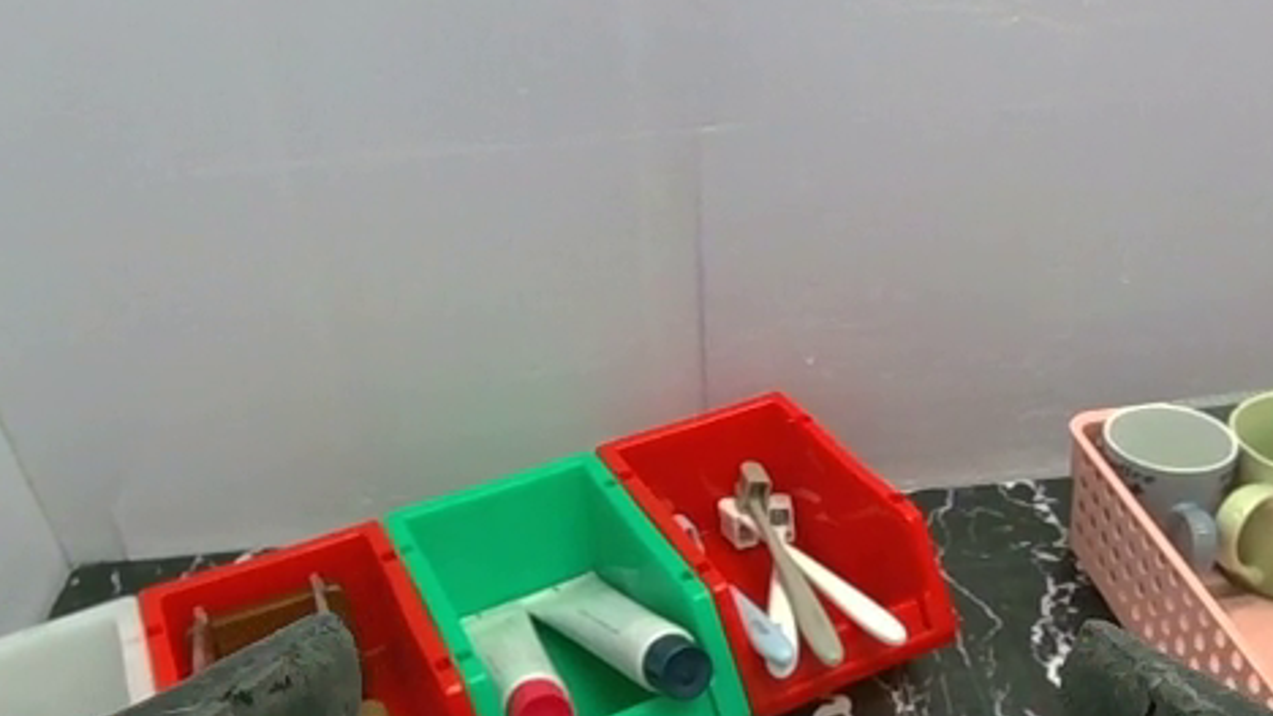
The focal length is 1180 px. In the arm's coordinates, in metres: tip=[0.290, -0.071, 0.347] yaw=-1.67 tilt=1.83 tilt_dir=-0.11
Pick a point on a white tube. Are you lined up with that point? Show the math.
White tube: pixel (616, 630)
Where the gripper would land, going straight down: below the image
Gap right in the image ≈ -0.057 m
Gap up in the image ≈ 0.314 m
Image right, in the arm's axes = (cos(yaw), sin(yaw)) = (cos(-1.67), sin(-1.67)) = (-0.099, -0.995)
Image up, in the arm's axes = (-sin(yaw), cos(yaw)) = (0.995, -0.099)
Move = gap right × image right + gap up × image up = -0.057 × (-0.099, -0.995) + 0.314 × (0.995, -0.099) = (0.318, 0.026) m
Goal = tip + move = (0.290, -0.071) + (0.318, 0.026) = (0.608, -0.045) m
Distance to move = √(0.318² + 0.026²) = 0.319 m
Lined up (within 0.02 m)? 0.319 ≥ 0.02, so no
